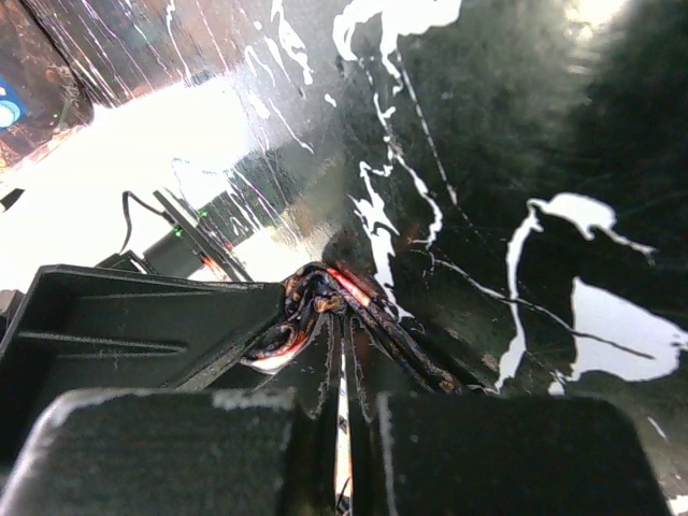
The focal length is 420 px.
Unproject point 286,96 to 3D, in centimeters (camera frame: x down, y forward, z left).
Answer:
(-3.1, 7.9, 1.2)

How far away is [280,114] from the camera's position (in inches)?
3.42

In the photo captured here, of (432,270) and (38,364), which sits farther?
(38,364)

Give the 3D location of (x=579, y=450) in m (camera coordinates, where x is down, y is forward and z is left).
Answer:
(0.014, 0.031, -0.017)

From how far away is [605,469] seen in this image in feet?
0.098

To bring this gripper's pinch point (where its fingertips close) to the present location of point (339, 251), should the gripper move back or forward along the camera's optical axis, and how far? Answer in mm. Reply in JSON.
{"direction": "back", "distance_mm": 29}

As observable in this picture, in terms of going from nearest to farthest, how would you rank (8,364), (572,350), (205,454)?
(205,454) → (572,350) → (8,364)

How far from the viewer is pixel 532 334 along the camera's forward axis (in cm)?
6.9

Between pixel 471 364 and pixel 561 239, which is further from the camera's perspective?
pixel 471 364

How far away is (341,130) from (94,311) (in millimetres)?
120

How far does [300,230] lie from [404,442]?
10.5 cm

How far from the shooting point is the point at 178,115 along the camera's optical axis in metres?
0.161

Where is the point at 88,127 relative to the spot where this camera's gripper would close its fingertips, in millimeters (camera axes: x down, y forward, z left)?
(-163, 293, 274)

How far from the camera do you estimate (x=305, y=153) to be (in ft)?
0.296

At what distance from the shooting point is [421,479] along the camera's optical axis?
0.035m

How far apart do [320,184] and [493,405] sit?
71 mm

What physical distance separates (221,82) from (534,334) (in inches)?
3.47

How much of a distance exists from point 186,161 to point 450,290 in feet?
0.614

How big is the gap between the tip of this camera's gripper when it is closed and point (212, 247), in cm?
38.2

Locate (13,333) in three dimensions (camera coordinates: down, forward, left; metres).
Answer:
(0.021, 0.124, 0.100)

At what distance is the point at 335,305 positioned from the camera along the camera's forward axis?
139 mm

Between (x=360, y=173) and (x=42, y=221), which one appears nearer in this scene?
(x=360, y=173)

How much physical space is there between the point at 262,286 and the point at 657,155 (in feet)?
0.416

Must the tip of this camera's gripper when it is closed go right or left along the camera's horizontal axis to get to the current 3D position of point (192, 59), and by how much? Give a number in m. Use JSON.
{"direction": "left", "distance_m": 0.037}

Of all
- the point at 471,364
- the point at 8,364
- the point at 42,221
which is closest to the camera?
the point at 471,364

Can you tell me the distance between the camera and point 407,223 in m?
0.076

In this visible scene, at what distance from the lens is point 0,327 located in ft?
0.451
